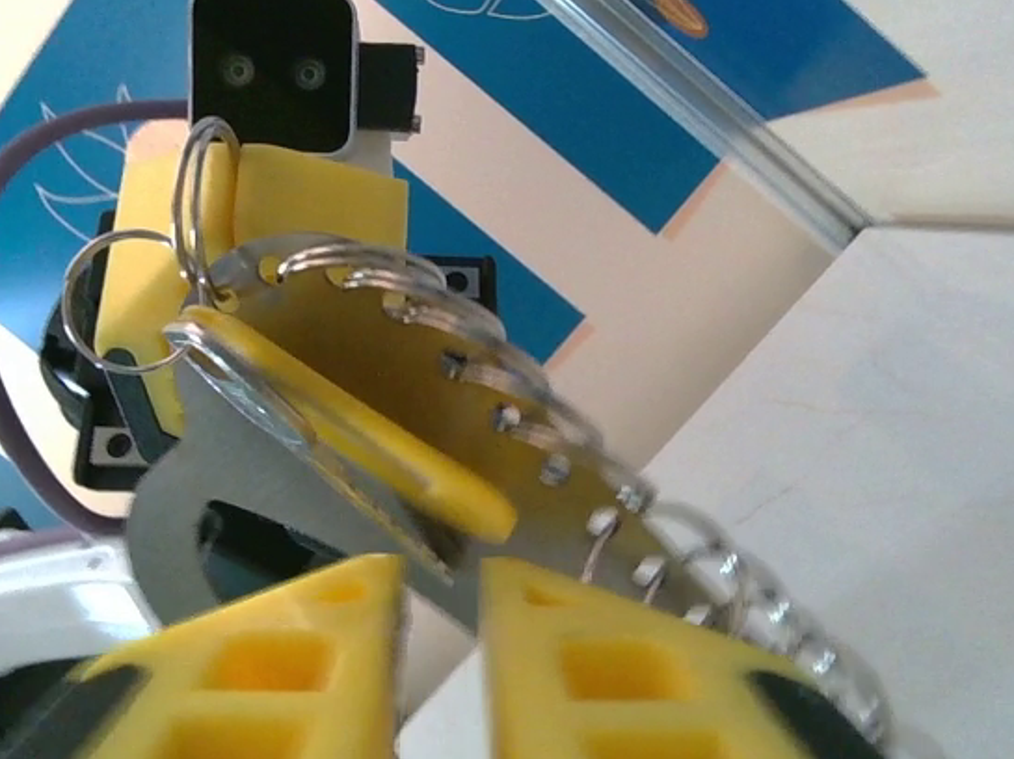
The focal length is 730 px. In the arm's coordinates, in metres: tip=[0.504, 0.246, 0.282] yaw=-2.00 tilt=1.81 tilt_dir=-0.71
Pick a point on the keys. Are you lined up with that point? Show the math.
Keys: pixel (382, 438)
Spot straight below the gripper: (444, 588)
Offset right in the picture ≈ 0.010 m (measured parallel to the ground, though from here the point appears left of the landing spot)
Offset up in the picture ≈ -0.001 m
Picture right, in the arm's axes = (cos(yaw), sin(yaw)) = (cos(-2.00), sin(-2.00)) = (-0.416, -0.909)
Picture up, in the arm's axes = (-sin(yaw), cos(yaw)) = (0.909, -0.416)
Move = offset right · picture right + offset up · picture up = 0.010 · (-0.416, -0.909) + (-0.001) · (0.909, -0.416) = (-0.005, -0.009) m
New position = tip + move = (0.504, 0.246) + (-0.005, -0.009) = (0.499, 0.237) m
Length of the move = √((-0.005)² + (-0.009)²) = 0.010 m
Lined up (within 0.02 m)? 0.010 < 0.02, so yes
